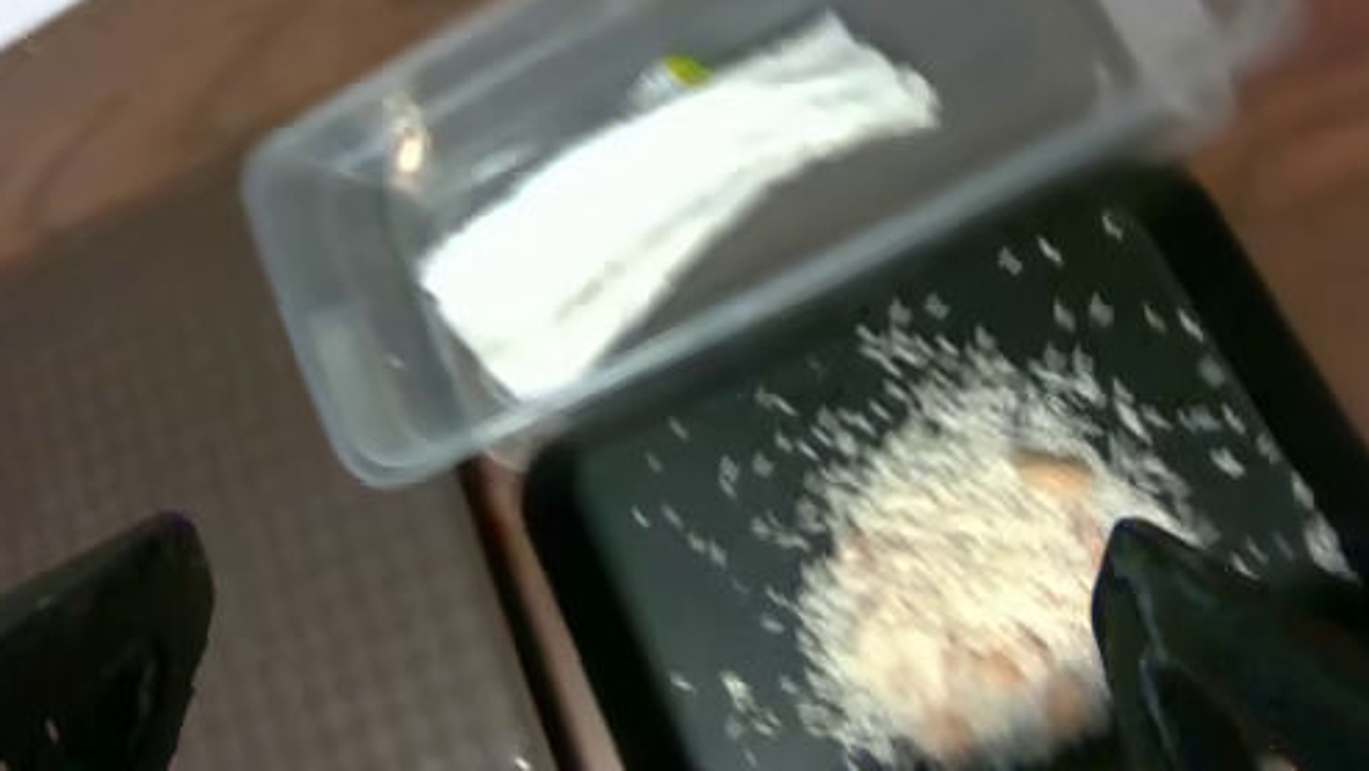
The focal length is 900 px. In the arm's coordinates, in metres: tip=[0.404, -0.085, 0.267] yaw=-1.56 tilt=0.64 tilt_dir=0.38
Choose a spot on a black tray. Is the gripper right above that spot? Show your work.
Black tray: at (677, 522)
Where the gripper would land: (819, 465)
Error right in the image ≈ -0.057 m
Error up in the image ≈ -0.023 m
Image right, in the arm's axes = (cos(yaw), sin(yaw)) = (cos(-1.56), sin(-1.56)) = (0.011, -1.000)
Image up, in the arm's axes = (-sin(yaw), cos(yaw)) = (1.000, 0.011)
Move = error right · image right + error up · image up = -0.057 · (0.011, -1.000) + (-0.023) · (1.000, 0.011) = (-0.024, 0.057) m
Target = tip + move = (0.404, -0.085) + (-0.024, 0.057) = (0.380, -0.028) m
Distance to move = √((-0.024)² + 0.057²) = 0.062 m
Lined up (within 0.02 m)? 0.062 ≥ 0.02, so no
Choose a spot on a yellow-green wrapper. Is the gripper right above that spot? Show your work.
Yellow-green wrapper: at (683, 70)
Where the gripper would land: (819, 465)
Error right in the image ≈ -0.046 m
Error up in the image ≈ 0.152 m
Image right, in the arm's axes = (cos(yaw), sin(yaw)) = (cos(-1.56), sin(-1.56)) = (0.011, -1.000)
Image up, in the arm's axes = (-sin(yaw), cos(yaw)) = (1.000, 0.011)
Move = error right · image right + error up · image up = -0.046 · (0.011, -1.000) + 0.152 · (1.000, 0.011) = (0.151, 0.048) m
Target = tip + move = (0.404, -0.085) + (0.151, 0.048) = (0.555, -0.037) m
Distance to move = √(0.151² + 0.048²) = 0.158 m
Lined up (within 0.02 m)? 0.158 ≥ 0.02, so no
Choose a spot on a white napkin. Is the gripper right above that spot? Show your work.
White napkin: at (649, 189)
Where the gripper would land: (819, 465)
Error right in the image ≈ -0.059 m
Error up in the image ≈ 0.105 m
Image right, in the arm's axes = (cos(yaw), sin(yaw)) = (cos(-1.56), sin(-1.56)) = (0.011, -1.000)
Image up, in the arm's axes = (-sin(yaw), cos(yaw)) = (1.000, 0.011)
Move = error right · image right + error up · image up = -0.059 · (0.011, -1.000) + 0.105 · (1.000, 0.011) = (0.104, 0.060) m
Target = tip + move = (0.404, -0.085) + (0.104, 0.060) = (0.508, -0.025) m
Distance to move = √(0.104² + 0.060²) = 0.120 m
Lined up (within 0.02 m)? 0.120 ≥ 0.02, so no
